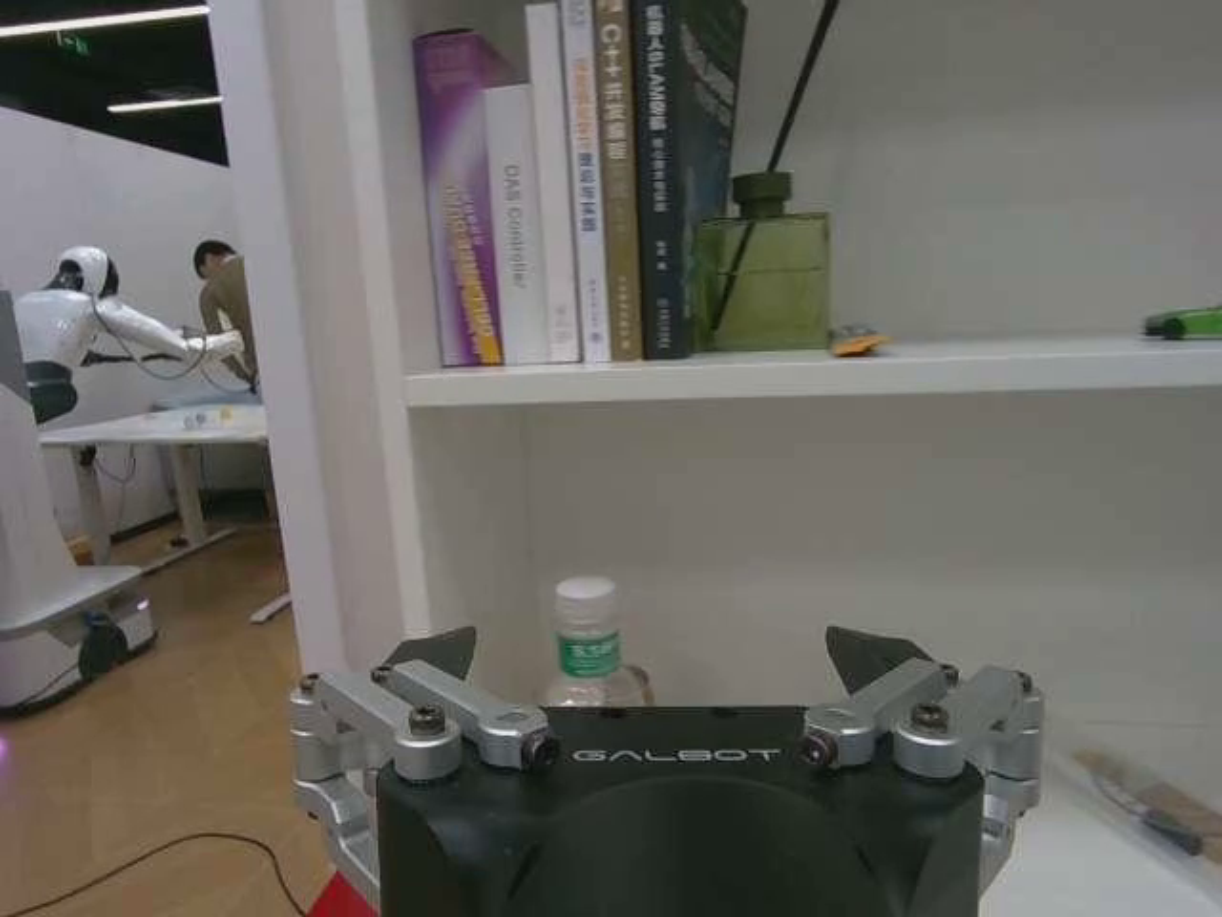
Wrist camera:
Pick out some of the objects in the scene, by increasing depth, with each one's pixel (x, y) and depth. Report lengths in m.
white book: [587, 46], 0.437 m
brown book: [613, 75], 0.438 m
purple book: [453, 69], 0.457 m
white book: [508, 111], 0.457 m
black book: [688, 52], 0.470 m
white book: [571, 352], 0.478 m
clear plastic bottle: [592, 671], 0.484 m
green glass diffuser bottle: [762, 274], 0.505 m
white table: [1074, 856], 0.506 m
white table: [182, 432], 2.893 m

